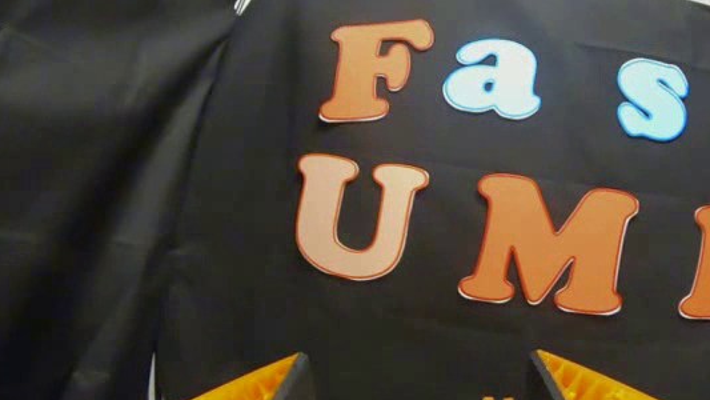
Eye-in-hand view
**Question:** Based on this photo, what's the distance between the point at (589, 102) and the point at (489, 304) in inches? Answer in JSON.
**Answer:** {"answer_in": 21.4}

**Question:** Please compute the straight-line distance between the point at (553, 203) and the point at (83, 278). I need it in inches. Answer in JSON.
**Answer:** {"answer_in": 38.6}

**Question:** From where this photo was taken, how far away is the point at (670, 379) in inches? Answer in JSON.
**Answer:** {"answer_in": 25.9}

**Question:** Is the point at (232, 98) out past 23 in from the camera? Answer in JSON.
**Answer:** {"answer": true}

**Question:** How far into the scene is the point at (489, 304), counting from the camera in inches? Answer in JSON.
**Answer:** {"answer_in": 31.5}

